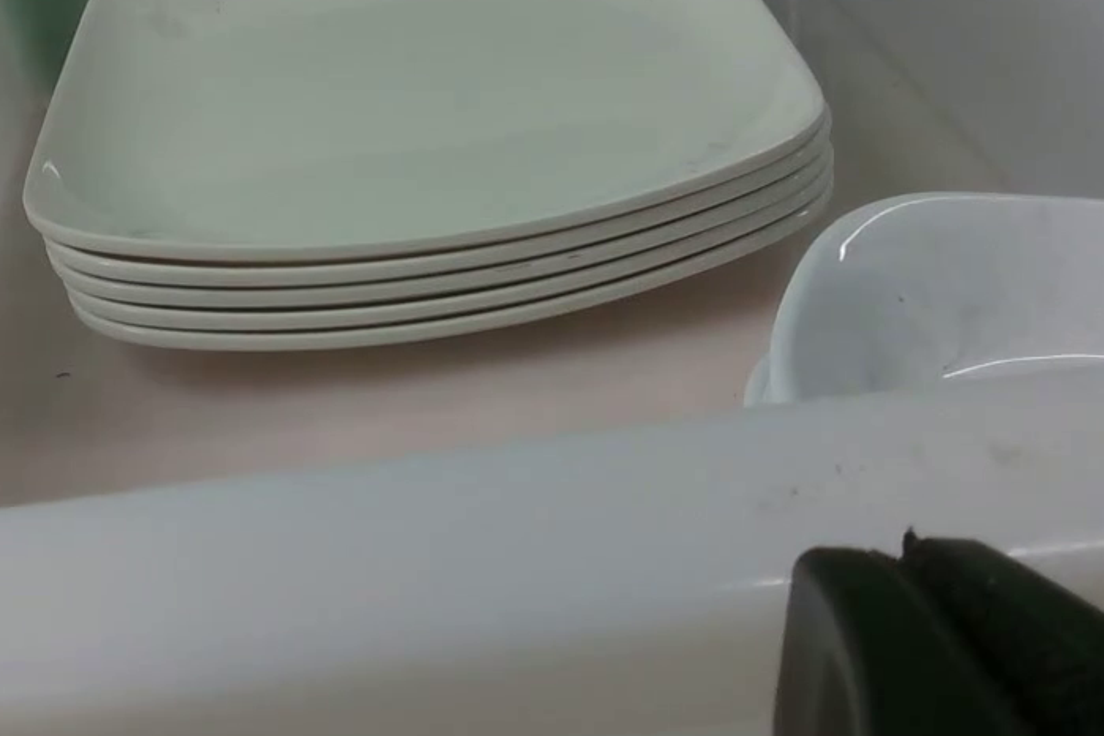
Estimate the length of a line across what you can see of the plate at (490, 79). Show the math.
Actual size ≈ 23.7 cm
Opposite edges: (40, 139), (781, 33)
Apparent size = sqrt((781 - 40)^2 + (139 - 33)^2) = 749 px
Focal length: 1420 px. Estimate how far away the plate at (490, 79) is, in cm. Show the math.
Depth = focal length * actual size / apparent size = 1420 * 23.7 / 749 = 44.9 cm
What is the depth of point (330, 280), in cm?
37.7
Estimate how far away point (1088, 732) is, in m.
0.092
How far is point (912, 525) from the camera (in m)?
0.138
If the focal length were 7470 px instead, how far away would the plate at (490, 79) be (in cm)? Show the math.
Depth = focal length * actual size / apparent size = 7470 * 23.7 / 749 = 236.4 cm
